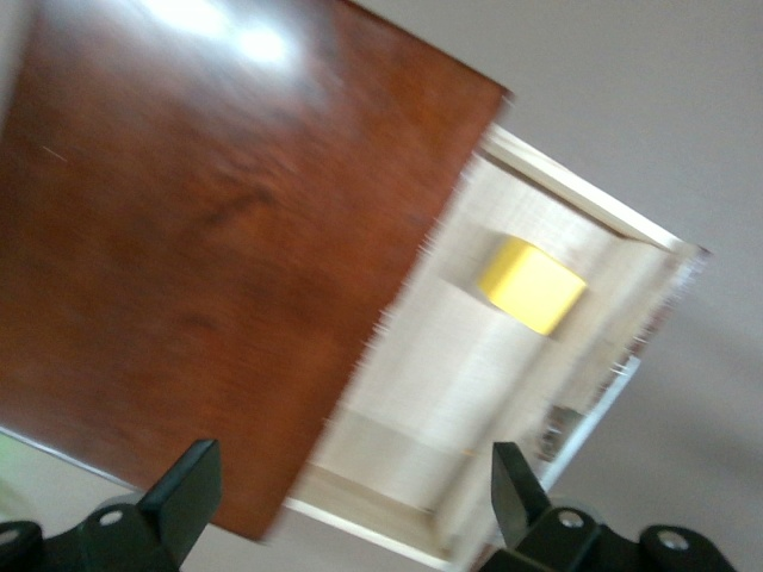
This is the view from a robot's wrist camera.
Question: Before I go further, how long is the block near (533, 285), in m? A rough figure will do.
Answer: 0.07 m

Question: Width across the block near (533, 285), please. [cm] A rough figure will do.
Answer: 5 cm

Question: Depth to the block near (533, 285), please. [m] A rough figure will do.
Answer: 0.32 m

